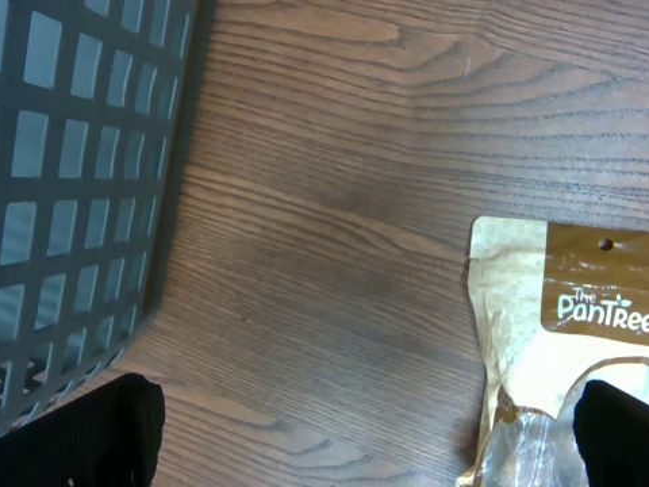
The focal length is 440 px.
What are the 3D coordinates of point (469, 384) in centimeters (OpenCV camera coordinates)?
(9.7, 9.5, 28.5)

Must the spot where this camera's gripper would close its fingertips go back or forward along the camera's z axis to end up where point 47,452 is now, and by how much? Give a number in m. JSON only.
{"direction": "back", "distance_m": 0.025}

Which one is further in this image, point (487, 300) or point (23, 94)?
point (487, 300)

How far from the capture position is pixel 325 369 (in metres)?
0.31

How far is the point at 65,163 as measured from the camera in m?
0.20

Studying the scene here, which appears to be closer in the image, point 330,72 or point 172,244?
point 330,72

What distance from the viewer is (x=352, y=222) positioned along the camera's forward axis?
0.30 meters

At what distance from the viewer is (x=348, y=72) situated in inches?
11.25

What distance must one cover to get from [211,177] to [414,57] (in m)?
0.16

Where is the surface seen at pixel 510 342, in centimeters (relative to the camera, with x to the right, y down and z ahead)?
(10.7, 5.7, 24.4)

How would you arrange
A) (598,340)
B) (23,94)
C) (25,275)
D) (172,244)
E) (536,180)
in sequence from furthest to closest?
(172,244) > (536,180) > (598,340) > (25,275) > (23,94)

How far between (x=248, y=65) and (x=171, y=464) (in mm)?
312

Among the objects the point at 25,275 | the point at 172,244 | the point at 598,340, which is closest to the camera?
the point at 25,275

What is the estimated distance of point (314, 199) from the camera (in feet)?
0.99

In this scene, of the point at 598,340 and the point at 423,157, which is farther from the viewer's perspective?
the point at 423,157

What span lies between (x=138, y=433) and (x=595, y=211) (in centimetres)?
26.3

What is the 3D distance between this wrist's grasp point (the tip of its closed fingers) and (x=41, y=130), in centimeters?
17.0

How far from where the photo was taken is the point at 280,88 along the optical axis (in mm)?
300

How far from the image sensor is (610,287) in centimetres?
23.4

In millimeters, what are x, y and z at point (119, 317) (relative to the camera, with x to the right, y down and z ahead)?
(-125, 45, 281)

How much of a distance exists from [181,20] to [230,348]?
21.8cm

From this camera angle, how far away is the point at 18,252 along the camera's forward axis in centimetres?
19.2

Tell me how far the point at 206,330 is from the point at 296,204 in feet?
0.39

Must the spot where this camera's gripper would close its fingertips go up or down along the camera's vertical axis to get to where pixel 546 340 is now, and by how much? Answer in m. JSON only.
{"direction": "down", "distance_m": 0.021}

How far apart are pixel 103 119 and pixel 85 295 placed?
9.2 cm

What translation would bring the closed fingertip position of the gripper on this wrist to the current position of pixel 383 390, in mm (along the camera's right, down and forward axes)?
(33, 68, 208)

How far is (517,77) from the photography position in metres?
0.26
